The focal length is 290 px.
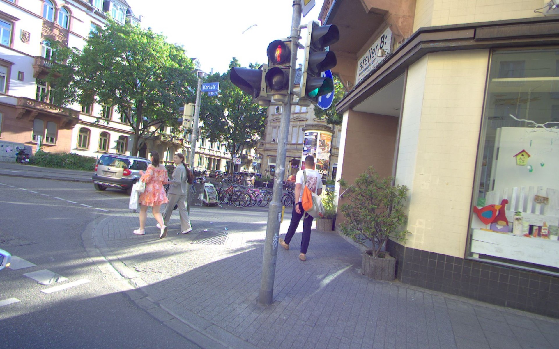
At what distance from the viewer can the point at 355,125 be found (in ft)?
24.6

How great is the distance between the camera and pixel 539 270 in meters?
3.62

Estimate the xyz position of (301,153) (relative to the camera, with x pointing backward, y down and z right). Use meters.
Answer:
(-34.20, -3.33, 2.49)

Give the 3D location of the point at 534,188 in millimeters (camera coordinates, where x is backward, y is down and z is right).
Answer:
(-4030, 78, 3566)

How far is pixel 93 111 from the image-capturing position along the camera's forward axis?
110ft

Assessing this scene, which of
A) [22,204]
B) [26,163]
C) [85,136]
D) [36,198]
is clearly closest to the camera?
[22,204]

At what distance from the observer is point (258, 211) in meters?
12.1

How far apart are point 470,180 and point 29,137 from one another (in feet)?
120

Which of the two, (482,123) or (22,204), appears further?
(22,204)

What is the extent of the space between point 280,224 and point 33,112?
31.3 metres

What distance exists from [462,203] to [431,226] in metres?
0.48

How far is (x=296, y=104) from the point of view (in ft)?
10.8

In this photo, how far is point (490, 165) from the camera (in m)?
5.31

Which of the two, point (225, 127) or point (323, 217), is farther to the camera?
point (225, 127)

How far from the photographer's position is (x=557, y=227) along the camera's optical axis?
3856mm

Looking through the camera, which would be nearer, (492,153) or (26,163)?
(492,153)

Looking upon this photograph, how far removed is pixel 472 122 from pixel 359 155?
3689 mm

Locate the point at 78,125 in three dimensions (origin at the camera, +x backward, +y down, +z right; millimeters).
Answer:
(-32124, -6111, -22599)

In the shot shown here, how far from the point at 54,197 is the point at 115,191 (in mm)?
3784

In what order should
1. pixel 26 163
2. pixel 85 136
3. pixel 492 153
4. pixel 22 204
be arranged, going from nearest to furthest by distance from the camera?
pixel 492 153
pixel 22 204
pixel 26 163
pixel 85 136

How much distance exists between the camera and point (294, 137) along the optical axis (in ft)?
116

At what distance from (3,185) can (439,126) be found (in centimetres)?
1419

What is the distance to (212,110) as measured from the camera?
105 feet
